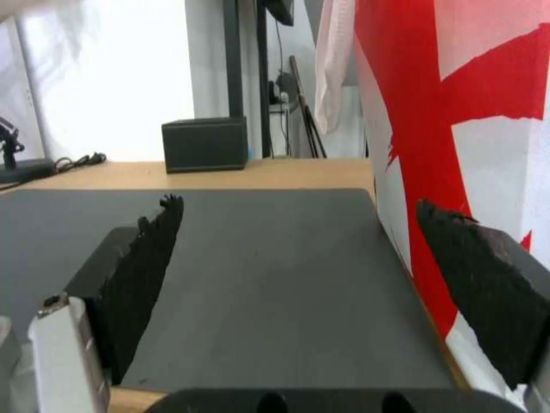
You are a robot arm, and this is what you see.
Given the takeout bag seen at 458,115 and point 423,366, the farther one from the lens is point 423,366.
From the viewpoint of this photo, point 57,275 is 0.345 metres away.
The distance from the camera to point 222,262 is 0.359 metres.
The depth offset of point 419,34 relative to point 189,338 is -0.078 metres.
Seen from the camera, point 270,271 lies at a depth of 0.334 metres.
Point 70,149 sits 0.924 metres from the camera.
